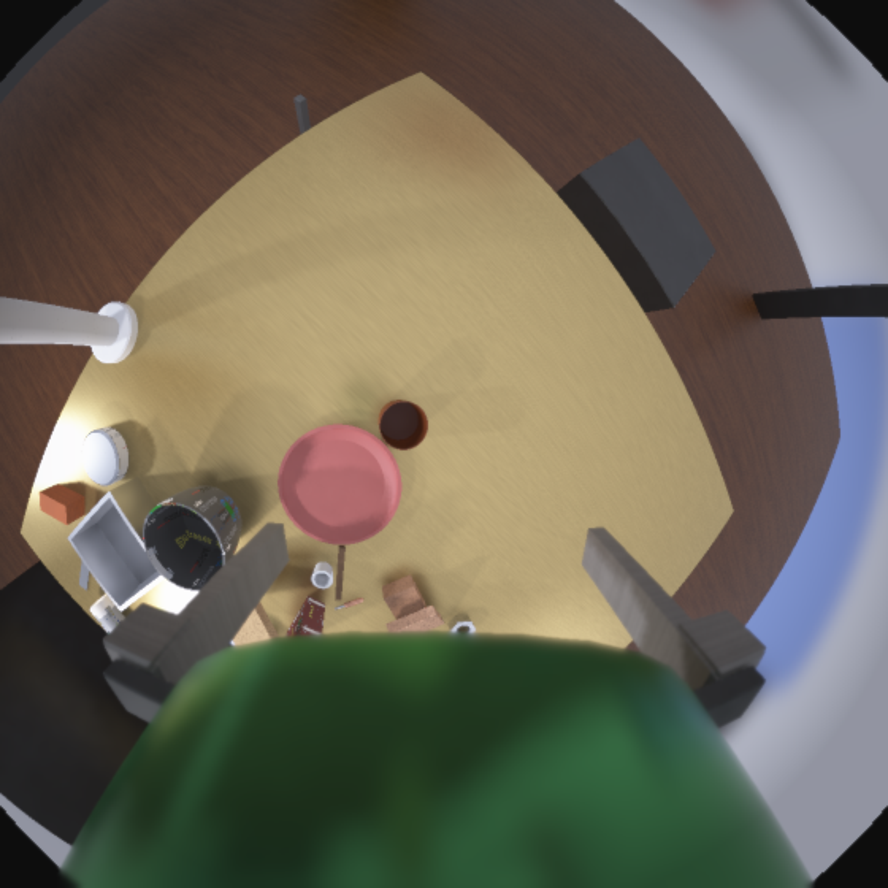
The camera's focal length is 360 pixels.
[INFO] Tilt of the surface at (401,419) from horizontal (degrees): 0
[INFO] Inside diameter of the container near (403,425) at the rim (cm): 5.6
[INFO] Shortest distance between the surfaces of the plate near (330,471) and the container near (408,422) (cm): 0.7
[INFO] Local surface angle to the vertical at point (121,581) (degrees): 0
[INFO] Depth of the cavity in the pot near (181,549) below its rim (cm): 10.1
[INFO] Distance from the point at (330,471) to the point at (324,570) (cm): 14.0
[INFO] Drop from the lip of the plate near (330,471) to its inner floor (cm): 1.4
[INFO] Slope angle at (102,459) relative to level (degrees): 0
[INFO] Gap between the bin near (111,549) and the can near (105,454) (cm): 1.5
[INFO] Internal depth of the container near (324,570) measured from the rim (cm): 2.7
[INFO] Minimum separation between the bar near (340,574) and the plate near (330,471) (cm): 1.2
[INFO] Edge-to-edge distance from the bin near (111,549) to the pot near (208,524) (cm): 1.5
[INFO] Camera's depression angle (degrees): 74
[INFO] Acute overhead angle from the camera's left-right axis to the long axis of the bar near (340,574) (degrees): 80
